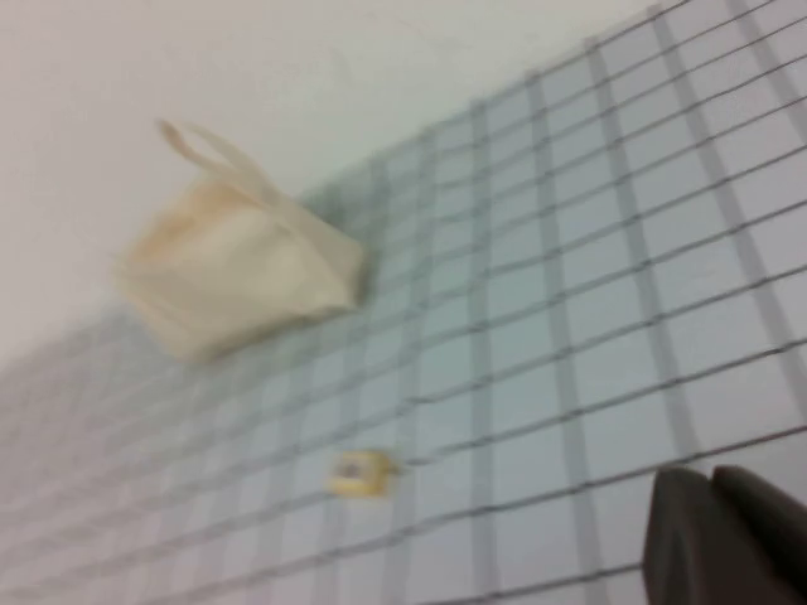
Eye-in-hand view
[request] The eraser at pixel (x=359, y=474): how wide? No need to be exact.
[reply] approx. 27mm
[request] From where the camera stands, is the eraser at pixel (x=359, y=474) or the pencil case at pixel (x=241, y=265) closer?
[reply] the eraser
